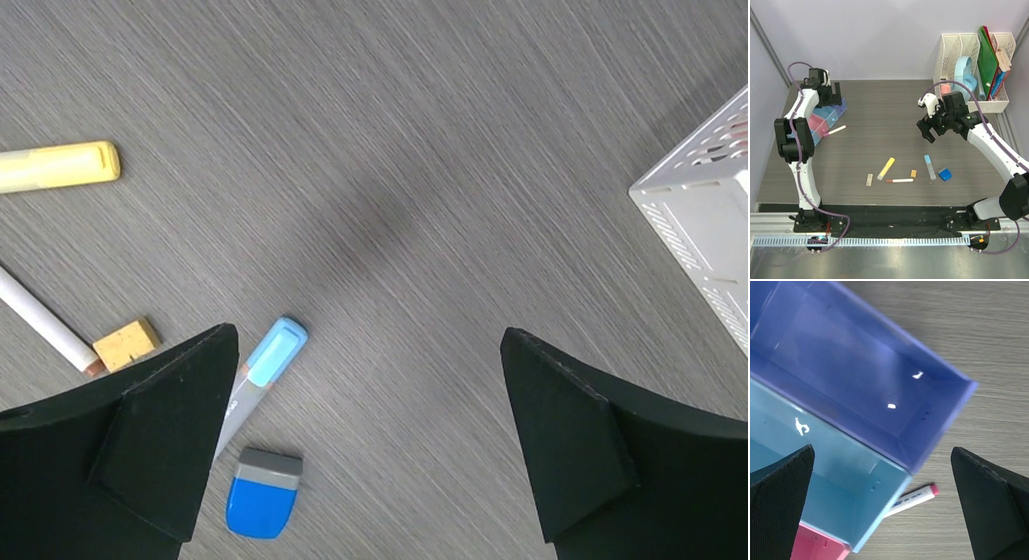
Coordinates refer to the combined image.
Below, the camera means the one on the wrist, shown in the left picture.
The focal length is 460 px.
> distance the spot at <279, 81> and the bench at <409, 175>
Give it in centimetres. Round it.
Around 10 centimeters.
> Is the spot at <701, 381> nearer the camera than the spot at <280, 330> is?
No.
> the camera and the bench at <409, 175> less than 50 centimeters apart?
Yes.
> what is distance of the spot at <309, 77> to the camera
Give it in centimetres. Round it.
Around 29 centimeters.
